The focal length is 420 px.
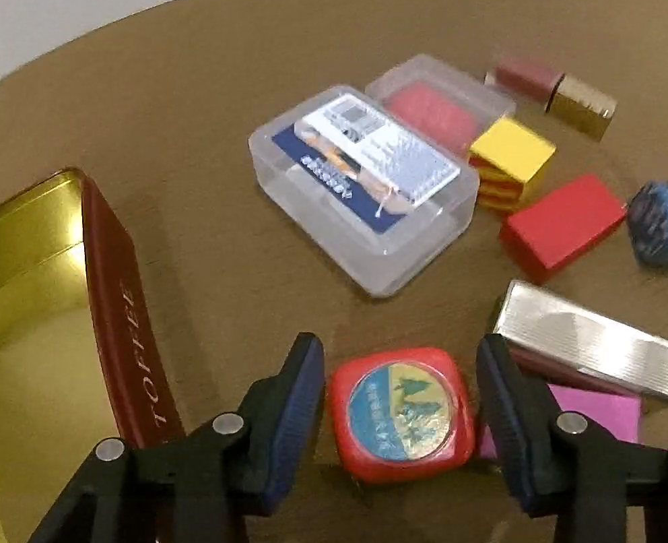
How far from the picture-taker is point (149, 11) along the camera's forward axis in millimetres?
313

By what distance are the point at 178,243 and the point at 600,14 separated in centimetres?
40.8

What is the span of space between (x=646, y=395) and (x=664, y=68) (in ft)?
0.959

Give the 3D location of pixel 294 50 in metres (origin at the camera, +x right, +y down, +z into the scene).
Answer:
(-0.032, -0.148, 0.253)

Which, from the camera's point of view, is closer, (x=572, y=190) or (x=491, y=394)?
(x=491, y=394)

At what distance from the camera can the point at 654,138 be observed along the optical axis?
7.83 inches

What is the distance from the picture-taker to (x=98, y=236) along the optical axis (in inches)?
5.81

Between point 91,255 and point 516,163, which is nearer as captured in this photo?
point 91,255

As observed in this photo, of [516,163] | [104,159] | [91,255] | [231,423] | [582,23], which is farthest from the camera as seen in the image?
[582,23]

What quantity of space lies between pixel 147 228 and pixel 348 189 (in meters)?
0.107

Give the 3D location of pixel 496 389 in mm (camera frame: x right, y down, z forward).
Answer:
(37, 29, 90)

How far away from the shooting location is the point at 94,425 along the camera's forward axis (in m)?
0.149

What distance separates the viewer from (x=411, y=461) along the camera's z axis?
0.366 ft

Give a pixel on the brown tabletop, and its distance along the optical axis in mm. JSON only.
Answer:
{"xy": [216, 71], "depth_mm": 249}

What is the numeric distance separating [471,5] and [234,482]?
35.4cm

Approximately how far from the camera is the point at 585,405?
0.429 ft

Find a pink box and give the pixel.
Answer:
(596, 411)

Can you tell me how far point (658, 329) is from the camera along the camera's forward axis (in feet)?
0.500

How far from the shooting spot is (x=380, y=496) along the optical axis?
0.141 m
